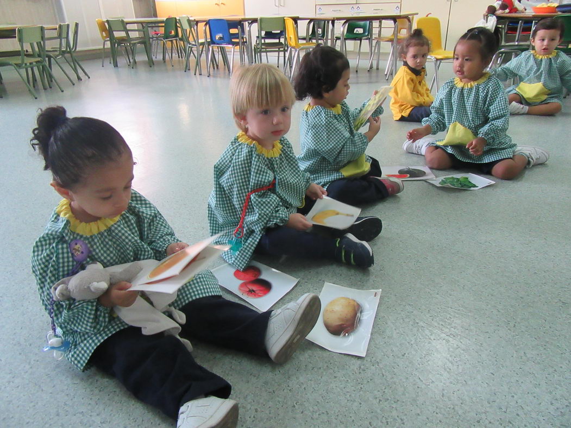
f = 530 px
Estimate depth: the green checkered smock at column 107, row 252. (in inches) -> about 36.8 in
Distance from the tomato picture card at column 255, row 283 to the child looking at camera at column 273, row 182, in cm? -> about 23.5 cm
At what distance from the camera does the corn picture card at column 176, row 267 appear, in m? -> about 0.802 m
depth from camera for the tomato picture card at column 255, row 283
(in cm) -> about 117.7 cm
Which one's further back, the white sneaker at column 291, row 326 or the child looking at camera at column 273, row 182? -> the child looking at camera
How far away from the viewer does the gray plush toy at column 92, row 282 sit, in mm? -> about 848 mm
